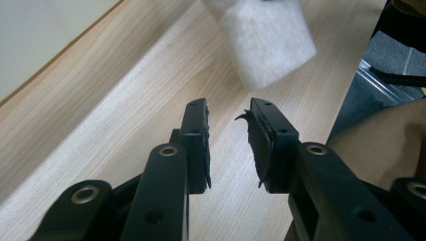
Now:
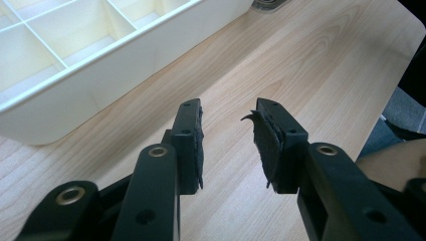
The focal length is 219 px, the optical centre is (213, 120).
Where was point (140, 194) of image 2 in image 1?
on the gripper
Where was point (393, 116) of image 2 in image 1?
[378, 62]
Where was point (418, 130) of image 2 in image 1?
[404, 71]
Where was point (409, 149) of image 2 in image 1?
[390, 118]
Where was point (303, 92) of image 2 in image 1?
hidden
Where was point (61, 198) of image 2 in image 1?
on the gripper
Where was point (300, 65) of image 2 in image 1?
hidden
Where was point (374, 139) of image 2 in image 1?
[350, 109]
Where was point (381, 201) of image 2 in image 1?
on the gripper
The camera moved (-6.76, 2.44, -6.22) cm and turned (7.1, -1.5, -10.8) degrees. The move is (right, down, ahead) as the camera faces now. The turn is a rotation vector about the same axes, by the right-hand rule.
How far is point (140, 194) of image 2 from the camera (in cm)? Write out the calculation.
Match in image 1: it moves with the camera, so can't triangulate
Depth by eye ≈ 5.8 cm
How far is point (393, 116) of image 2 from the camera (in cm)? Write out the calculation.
Match in image 1: (378, 62)
Lens distortion: small
Without the rotation = (378, 62) rotated by (-7.1, 1.5, 10.8) degrees = (390, 121)
Parallax in y = 121 - 116 = 5 px, too small to triangulate
Depth by eye ≈ 116.1 cm
